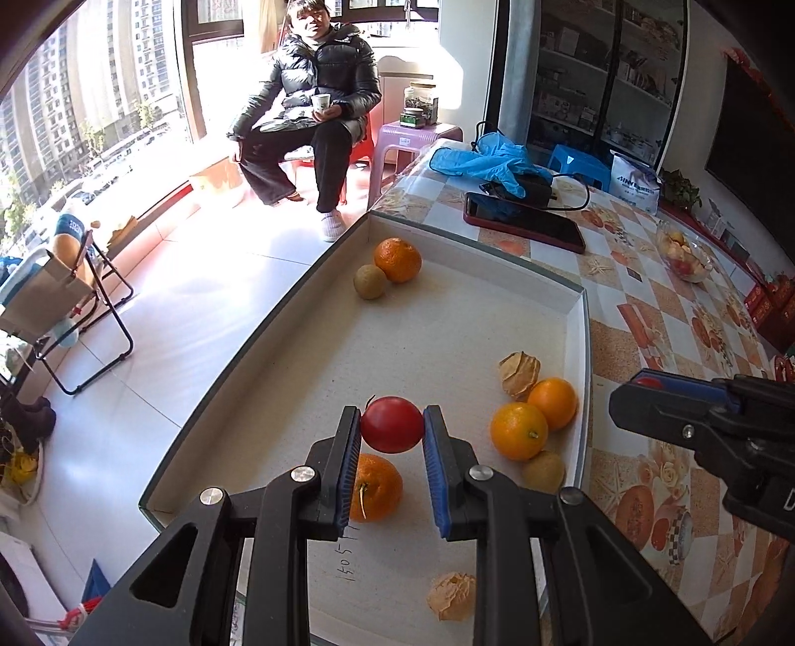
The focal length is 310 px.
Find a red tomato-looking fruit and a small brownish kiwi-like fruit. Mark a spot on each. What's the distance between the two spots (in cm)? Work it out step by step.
Red tomato-looking fruit: at (393, 423), depth: about 10.9 cm
Small brownish kiwi-like fruit: at (370, 281), depth: about 22.3 cm
Gap in the image plane: about 7.5 cm
Depth gap = 22.3 - 10.9 = 11.4 cm
Total distance = sqrt(gap in the image plane^2 + depth gap^2) = sqrt(7.5^2 + 11.4^2) = 13.6 cm
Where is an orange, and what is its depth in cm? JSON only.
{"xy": [398, 260], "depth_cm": 22.7}
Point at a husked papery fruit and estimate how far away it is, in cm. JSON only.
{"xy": [518, 373], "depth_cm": 17.9}
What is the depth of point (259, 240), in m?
1.213
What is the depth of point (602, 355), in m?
0.221
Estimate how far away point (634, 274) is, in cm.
29.8
